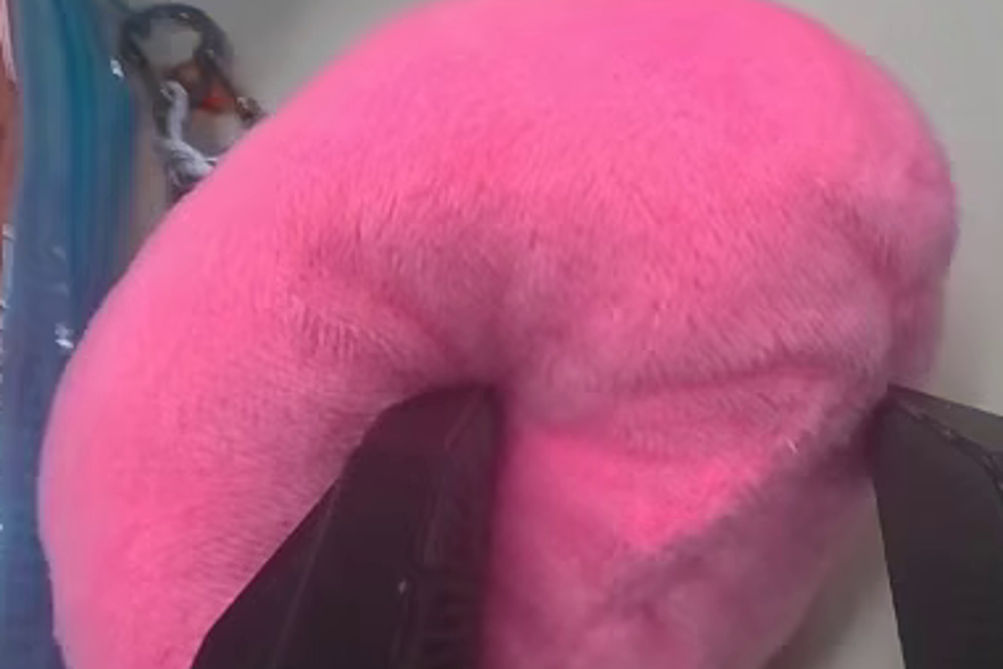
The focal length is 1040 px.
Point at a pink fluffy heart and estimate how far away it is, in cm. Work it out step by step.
Pixel: (535, 354)
Edges: (169, 217), (788, 636)
Apparent size = sqrt((788 - 169)^2 + (636 - 217)^2) = 747 px
Physical size: about 7.3 cm
Distance from the camera = focal length * physical size / apparent size = 1040 * 7.3 / 747 = 10.2 cm
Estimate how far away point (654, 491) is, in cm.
9.0
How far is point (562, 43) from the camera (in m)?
0.097
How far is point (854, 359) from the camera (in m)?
0.090
